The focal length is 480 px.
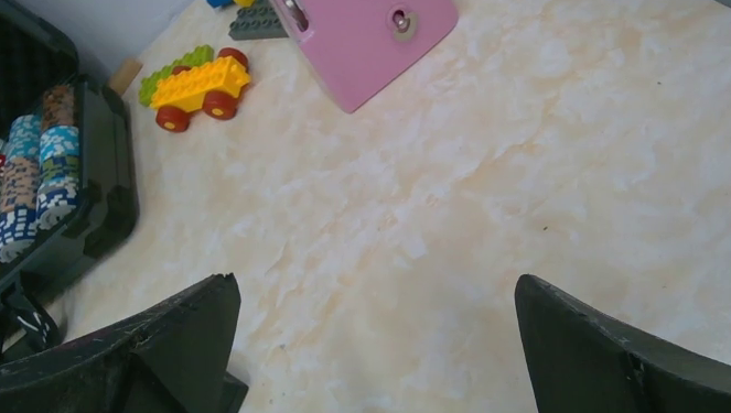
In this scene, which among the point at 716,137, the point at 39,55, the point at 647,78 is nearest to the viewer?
the point at 716,137

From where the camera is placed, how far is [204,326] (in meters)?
0.122

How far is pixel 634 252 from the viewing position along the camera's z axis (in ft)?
0.715

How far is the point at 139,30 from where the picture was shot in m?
0.580

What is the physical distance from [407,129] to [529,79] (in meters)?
0.083

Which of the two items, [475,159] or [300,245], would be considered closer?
[475,159]

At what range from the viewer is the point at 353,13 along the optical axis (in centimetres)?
30.6

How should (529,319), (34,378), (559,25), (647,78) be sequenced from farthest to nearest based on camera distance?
(559,25), (647,78), (529,319), (34,378)

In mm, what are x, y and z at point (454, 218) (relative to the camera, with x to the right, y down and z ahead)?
(52, 7, 275)

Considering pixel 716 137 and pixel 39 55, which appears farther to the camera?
pixel 39 55

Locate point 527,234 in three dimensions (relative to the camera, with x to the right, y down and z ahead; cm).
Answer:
(8.6, 1.5, 24.9)

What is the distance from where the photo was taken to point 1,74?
0.492m

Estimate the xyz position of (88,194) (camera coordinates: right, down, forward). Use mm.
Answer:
(-231, -10, 406)

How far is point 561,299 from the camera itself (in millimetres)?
114

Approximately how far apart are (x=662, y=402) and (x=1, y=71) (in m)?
0.608

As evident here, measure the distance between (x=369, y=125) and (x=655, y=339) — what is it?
272mm

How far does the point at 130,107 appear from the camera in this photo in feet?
1.790

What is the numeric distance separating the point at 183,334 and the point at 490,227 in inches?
7.42

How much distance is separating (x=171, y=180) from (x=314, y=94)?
161 mm

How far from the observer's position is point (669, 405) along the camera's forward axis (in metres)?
0.066

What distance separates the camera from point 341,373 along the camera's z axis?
0.271m

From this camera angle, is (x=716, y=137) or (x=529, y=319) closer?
(x=529, y=319)

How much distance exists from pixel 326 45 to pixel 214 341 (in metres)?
0.233
